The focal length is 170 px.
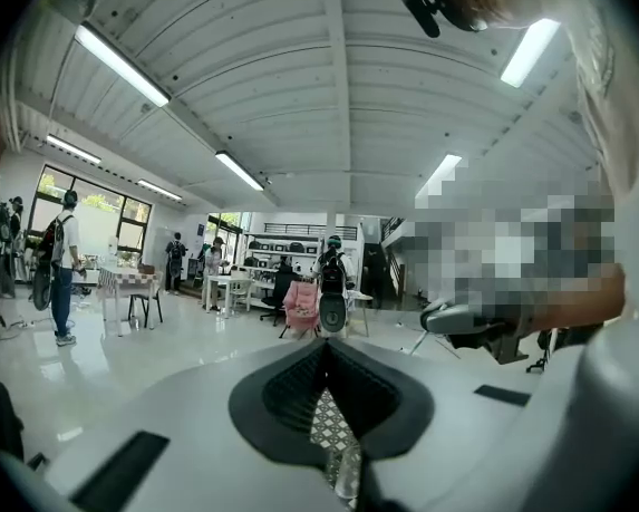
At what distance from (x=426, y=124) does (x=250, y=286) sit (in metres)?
4.354

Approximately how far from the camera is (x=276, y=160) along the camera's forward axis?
2.660m

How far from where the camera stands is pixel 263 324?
9.838 feet

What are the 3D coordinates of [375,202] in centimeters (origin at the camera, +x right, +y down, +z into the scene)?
(136.2, -132.3, 390.5)

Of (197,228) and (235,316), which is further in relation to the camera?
(197,228)

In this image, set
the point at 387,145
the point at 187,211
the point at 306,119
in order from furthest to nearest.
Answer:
the point at 187,211, the point at 387,145, the point at 306,119

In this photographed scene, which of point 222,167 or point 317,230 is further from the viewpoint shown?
point 317,230

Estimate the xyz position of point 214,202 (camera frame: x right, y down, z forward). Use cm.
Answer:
(-301.3, -153.6, 431.7)

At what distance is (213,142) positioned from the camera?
2.013 meters

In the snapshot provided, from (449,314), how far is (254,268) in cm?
419.5

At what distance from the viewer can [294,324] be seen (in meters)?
2.479

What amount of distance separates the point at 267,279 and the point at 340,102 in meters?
3.887

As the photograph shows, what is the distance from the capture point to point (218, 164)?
2.740 metres

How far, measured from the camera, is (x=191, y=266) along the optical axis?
16.114 ft

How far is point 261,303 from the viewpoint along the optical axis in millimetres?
3647

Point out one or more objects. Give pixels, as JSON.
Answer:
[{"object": "cup", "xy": [348, 474]}]

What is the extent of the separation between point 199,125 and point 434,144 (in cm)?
320.2

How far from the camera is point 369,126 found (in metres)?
1.745
